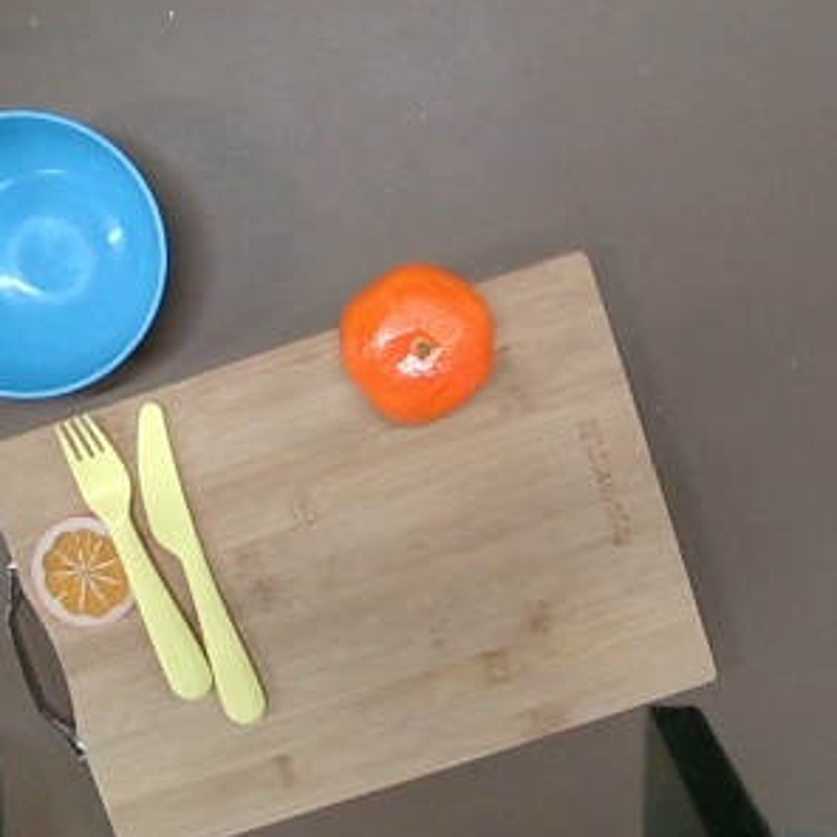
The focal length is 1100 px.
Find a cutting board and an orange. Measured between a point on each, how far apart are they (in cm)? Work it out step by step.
Cutting board: at (456, 589), depth ≈ 56.6 cm
Orange: at (419, 335), depth ≈ 49.8 cm
Gap across the image ≈ 13.4 cm
Depth gap = 56.6 - 49.8 = 6.8 cm
Total distance = √(gap across the image² + depth gap²) = √(13.4² + 6.8²) = 15.0 cm
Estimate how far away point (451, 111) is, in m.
0.563
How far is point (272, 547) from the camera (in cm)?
56.3
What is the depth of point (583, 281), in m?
0.555
